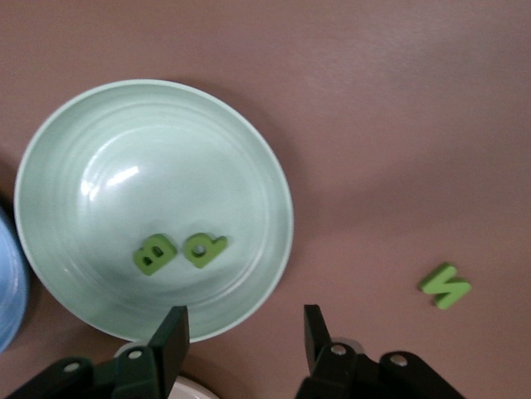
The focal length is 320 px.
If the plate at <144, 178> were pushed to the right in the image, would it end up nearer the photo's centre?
Yes.
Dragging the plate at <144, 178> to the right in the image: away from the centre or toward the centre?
Toward the centre.
